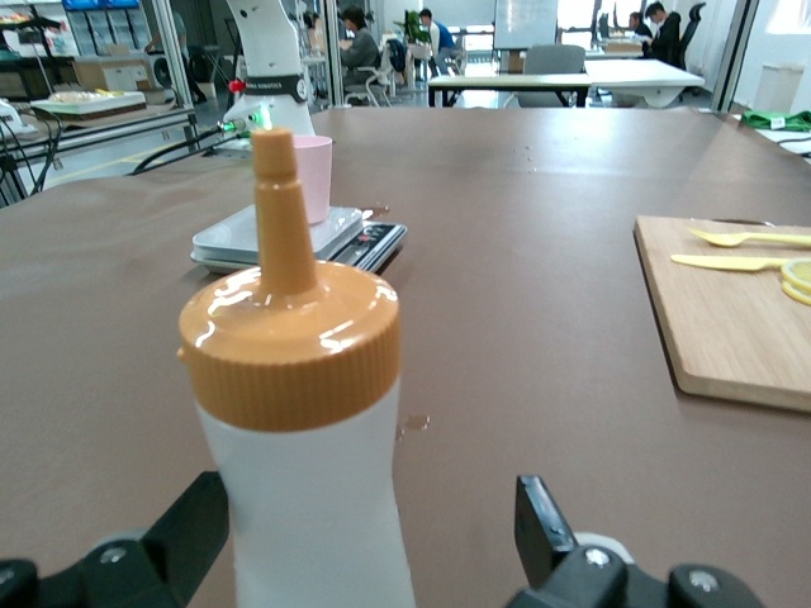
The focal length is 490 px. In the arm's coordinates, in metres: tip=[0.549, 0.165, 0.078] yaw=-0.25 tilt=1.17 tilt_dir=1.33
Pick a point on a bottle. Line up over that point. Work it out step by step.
Bottle: at (288, 354)
Where the gripper would land: (376, 484)
Offset right in the image ~ -0.010 m
Offset up in the image ~ -0.035 m (measured parallel to the ground, though from here the point appears above the landing spot)
Image right, in the arm's axes = (cos(yaw), sin(yaw)) = (cos(-0.25), sin(-0.25)) = (0.969, -0.247)
Image up, in the arm's axes = (-sin(yaw), cos(yaw)) = (0.247, 0.969)
Move = offset right * image right + offset up * image up = -0.010 * (0.969, -0.247) + (-0.035) * (0.247, 0.969) = (-0.018, -0.031) m
New position = tip + move = (0.549, 0.165) + (-0.018, -0.031) = (0.531, 0.134) m
Length of the move = sqrt((-0.018)**2 + (-0.031)**2) = 0.036 m
Lined up already (within 0.02 m)? 0.036 >= 0.02, so no
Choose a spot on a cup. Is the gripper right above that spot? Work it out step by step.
Cup: at (313, 148)
Where the gripper would land: (376, 484)
Offset right in the image ~ -0.075 m
Offset up in the image ~ 0.386 m
Image right, in the arm's axes = (cos(yaw), sin(yaw)) = (cos(-0.25), sin(-0.25)) = (0.969, -0.247)
Image up, in the arm's axes = (-sin(yaw), cos(yaw)) = (0.247, 0.969)
Move = offset right * image right + offset up * image up = -0.075 * (0.969, -0.247) + 0.386 * (0.247, 0.969) = (0.023, 0.393) m
New position = tip + move = (0.549, 0.165) + (0.023, 0.393) = (0.572, 0.558) m
Length of the move = sqrt(0.023**2 + 0.393**2) = 0.394 m
Lined up (within 0.02 m)? 0.394 >= 0.02, so no
